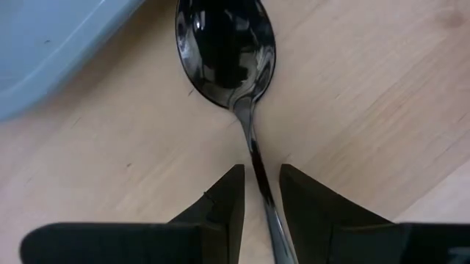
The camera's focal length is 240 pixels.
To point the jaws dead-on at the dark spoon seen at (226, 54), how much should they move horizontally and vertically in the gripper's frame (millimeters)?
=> 15 left and 53 up
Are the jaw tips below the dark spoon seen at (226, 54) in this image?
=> yes
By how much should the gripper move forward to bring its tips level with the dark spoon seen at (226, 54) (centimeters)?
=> 1.1
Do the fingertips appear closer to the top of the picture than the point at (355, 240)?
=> yes
